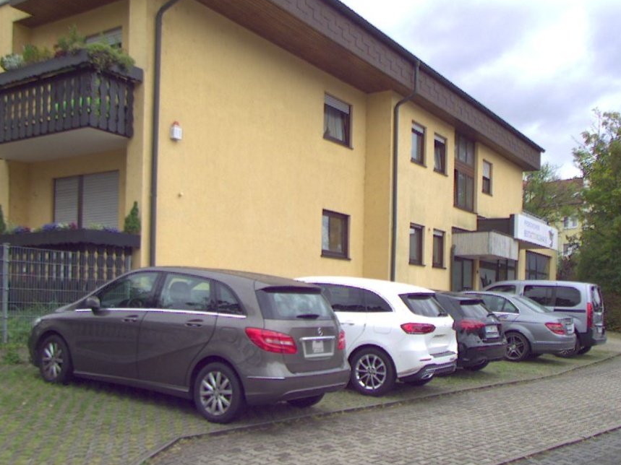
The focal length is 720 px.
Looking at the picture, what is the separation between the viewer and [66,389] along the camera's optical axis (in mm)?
8326

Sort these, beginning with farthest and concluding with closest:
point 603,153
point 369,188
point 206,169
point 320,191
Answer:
point 603,153, point 369,188, point 320,191, point 206,169

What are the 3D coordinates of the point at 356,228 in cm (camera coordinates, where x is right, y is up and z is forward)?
(119, 9, 1909)

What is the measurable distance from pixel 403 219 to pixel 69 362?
41.2ft

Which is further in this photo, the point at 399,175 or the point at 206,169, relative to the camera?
the point at 399,175

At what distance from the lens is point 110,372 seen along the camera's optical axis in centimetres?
819

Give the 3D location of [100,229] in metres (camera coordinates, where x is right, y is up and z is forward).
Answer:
(-3.47, 0.04, 11.71)

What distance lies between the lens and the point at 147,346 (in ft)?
25.7

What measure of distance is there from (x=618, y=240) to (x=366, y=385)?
86.0 ft

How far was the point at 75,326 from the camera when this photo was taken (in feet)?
27.9

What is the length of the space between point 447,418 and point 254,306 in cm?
274

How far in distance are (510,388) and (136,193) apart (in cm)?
705

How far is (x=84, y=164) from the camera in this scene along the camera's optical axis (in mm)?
14282

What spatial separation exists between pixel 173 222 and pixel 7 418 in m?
6.99

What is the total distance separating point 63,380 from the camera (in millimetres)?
8602

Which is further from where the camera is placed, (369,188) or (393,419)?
(369,188)

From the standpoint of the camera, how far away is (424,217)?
2082 cm

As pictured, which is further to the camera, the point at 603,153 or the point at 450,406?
the point at 603,153

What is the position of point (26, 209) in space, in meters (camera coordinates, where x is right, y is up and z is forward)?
(-6.05, 0.48, 15.13)

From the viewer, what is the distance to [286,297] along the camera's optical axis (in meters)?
7.80

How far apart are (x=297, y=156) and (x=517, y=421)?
9825mm

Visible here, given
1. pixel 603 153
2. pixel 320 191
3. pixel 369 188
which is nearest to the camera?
pixel 320 191

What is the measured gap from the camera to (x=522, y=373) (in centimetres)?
1297
